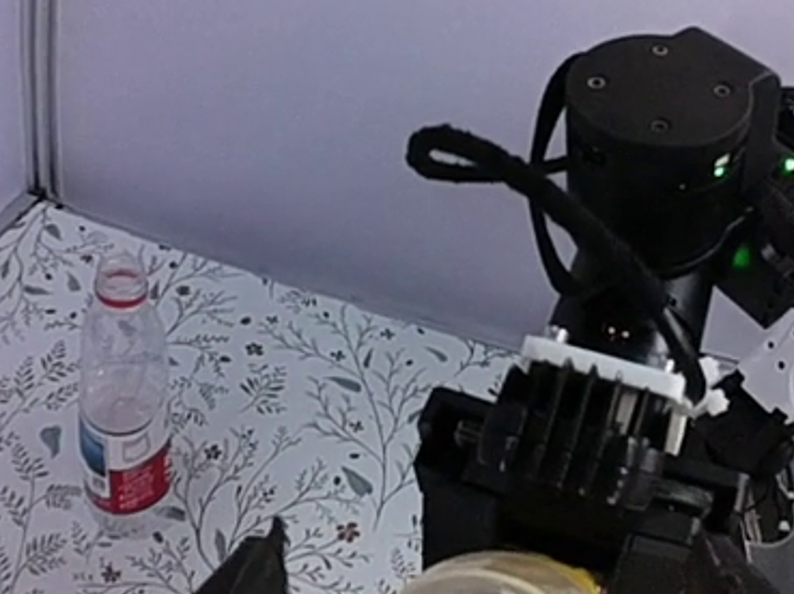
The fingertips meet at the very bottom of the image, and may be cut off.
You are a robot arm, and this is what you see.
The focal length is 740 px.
The horizontal offset in the image from the tool tip to the bottle at column 125, row 362 is 204 mm to the left.
The gripper's remaining advance to be level with the bottle at column 125, row 362 is 238 mm.
